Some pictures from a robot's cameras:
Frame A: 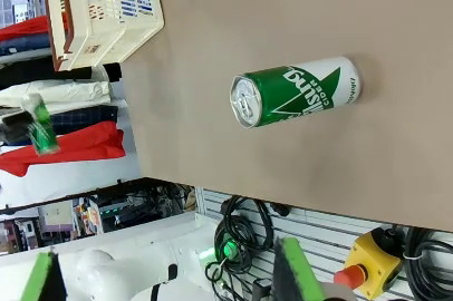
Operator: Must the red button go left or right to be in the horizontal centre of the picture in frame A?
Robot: left
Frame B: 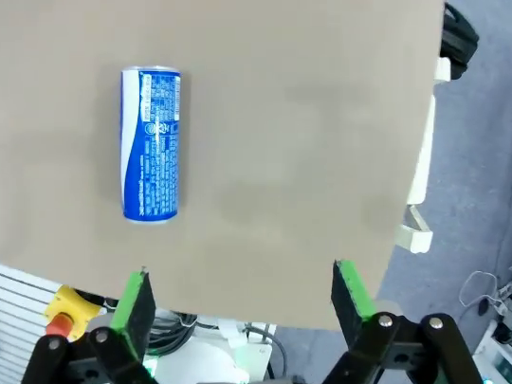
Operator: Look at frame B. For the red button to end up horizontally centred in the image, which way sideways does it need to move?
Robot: right
